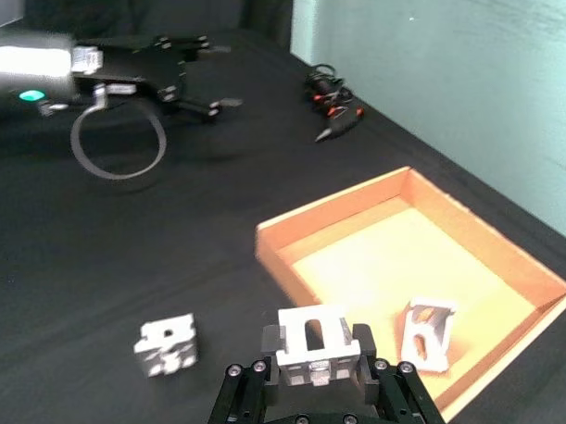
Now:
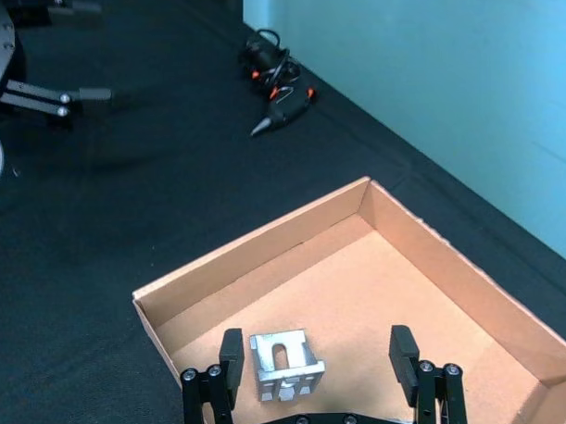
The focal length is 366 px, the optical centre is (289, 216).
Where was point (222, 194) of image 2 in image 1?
[299, 179]
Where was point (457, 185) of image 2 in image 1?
[476, 181]
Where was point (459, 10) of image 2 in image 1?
[477, 50]
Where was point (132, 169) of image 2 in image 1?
[234, 161]
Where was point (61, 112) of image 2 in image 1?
[212, 113]
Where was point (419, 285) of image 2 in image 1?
[446, 244]
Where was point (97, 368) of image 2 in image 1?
[231, 276]
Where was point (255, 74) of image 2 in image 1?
[316, 97]
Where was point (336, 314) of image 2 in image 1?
[387, 257]
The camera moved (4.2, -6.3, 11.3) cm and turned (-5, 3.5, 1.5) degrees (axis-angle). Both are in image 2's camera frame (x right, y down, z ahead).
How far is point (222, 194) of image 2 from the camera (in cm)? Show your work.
In image 1: (299, 179)
Lens distortion: small
Corrected for the turn = (299, 179) rotated by (5, -3.5, -1.5) degrees = (275, 146)
Parallax in x = 275 − 222 = 53 px
Pixels from centre = 275 − 289 = -14 px
Depth = (focal length × move right − pixels from centre × move ahead) / parallax = (366 × 4.2 − (-14) × 11.3) / 53 = (1537.2 − (-158.2)) / 53 = 1695.4 / 53 = 32.0 cm
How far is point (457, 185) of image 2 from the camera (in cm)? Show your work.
In image 1: (476, 181)
Lens distortion: small
Corrected for the turn = (476, 181) rotated by (5, -3.5, -1.5) degrees = (449, 145)
Parallax in y = 145 − 185 = -40 px
Pixels from centre = 145 − 216 = -71 px
Depth = (focal length × move down − pixels from centre × move ahead) / parallax = (366 × (-6.3) − (-71) × 11.3) / (-40) = (-2305.8 − (-802.3)) / (-40) = -1503.5 / (-40) = 37.6 cm
